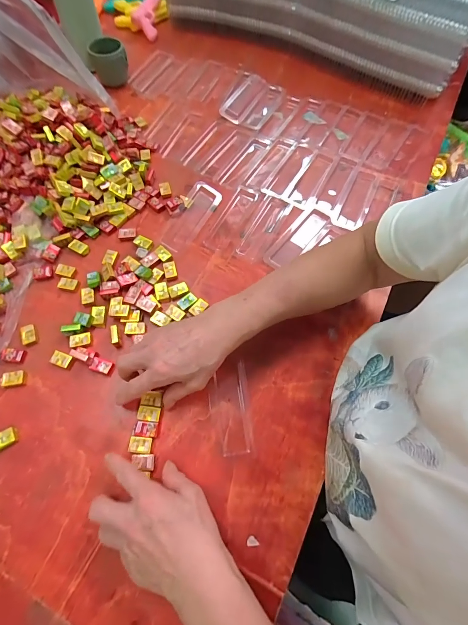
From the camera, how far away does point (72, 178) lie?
49.0 cm

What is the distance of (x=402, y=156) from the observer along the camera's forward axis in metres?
0.554

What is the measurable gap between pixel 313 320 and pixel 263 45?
63.8 cm

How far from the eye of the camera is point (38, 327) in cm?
40.7

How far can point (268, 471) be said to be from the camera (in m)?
0.346

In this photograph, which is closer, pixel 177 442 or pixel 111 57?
pixel 177 442

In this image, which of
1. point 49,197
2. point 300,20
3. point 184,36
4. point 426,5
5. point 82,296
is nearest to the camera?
point 82,296

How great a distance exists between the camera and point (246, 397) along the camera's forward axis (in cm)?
37.8

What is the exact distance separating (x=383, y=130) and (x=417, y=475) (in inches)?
23.97

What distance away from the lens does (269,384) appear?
38.5 cm

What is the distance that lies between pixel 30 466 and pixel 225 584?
248 millimetres

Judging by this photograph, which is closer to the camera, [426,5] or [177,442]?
[177,442]

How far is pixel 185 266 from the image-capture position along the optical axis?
1.468ft

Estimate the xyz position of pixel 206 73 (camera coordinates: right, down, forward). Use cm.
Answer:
(-6.1, -53.0, 69.6)

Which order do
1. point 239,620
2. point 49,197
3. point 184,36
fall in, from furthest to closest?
1. point 184,36
2. point 49,197
3. point 239,620

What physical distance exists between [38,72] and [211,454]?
76.2cm

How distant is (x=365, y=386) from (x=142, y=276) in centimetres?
31.2

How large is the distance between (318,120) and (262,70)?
243 mm

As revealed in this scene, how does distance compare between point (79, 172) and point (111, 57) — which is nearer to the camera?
point (79, 172)

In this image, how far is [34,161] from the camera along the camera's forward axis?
0.492 metres

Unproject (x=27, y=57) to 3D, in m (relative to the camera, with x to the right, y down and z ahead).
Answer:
(-0.386, -0.473, 0.577)

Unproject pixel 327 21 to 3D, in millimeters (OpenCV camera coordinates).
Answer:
(175, -549, 597)

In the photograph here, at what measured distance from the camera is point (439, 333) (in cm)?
22.6
